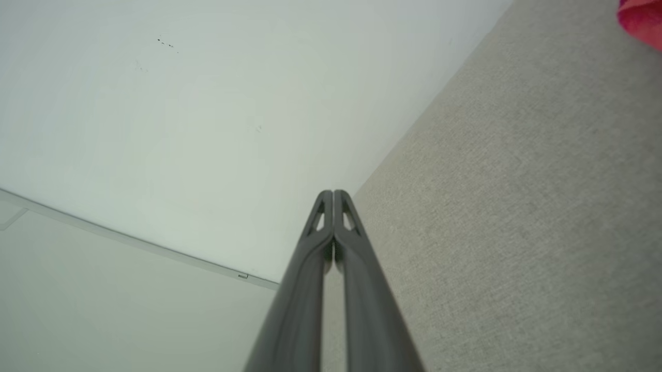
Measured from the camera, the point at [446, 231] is 23.8 cm away.
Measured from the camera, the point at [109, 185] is 78.0 cm away.
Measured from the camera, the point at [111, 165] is 73.4 cm away.
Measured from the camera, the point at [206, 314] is 90.5 cm away.
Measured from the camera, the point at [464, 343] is 18.1 cm away.
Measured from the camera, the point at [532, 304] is 15.2 cm away.
